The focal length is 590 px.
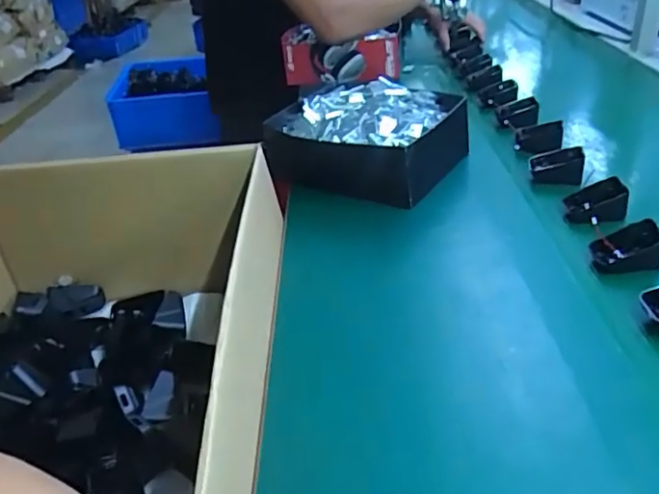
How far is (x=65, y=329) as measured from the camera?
0.74m

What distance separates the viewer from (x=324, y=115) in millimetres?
810

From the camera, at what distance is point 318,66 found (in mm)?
1177

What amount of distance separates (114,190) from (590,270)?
57.1 centimetres

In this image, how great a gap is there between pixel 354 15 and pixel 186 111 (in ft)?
2.75

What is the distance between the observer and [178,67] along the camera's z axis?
2.18 metres

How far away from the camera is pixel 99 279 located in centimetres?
83.5

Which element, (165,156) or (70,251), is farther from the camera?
(70,251)

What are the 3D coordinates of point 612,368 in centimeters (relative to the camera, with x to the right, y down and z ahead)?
(23.2, 9.9, 47.9)

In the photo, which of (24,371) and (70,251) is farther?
(70,251)

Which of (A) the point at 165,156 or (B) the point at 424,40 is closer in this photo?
(A) the point at 165,156

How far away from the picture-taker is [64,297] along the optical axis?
79.4 cm

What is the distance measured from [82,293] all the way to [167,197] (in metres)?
0.18

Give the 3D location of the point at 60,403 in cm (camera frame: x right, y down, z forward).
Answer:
(-27.3, 15.7, 62.2)

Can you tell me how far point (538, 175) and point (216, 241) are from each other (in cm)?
44.1

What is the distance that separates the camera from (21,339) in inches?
27.92

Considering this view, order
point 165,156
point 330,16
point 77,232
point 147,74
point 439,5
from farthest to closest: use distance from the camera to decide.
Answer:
point 147,74 → point 439,5 → point 330,16 → point 77,232 → point 165,156

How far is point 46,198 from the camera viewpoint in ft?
2.49

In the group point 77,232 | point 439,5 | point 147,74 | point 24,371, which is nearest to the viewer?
point 24,371

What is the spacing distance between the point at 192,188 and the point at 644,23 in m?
1.04

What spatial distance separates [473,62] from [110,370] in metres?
0.90

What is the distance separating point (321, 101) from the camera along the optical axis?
2.692 ft

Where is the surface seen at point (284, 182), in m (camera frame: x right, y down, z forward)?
(-0.061, -0.090, 0.804)
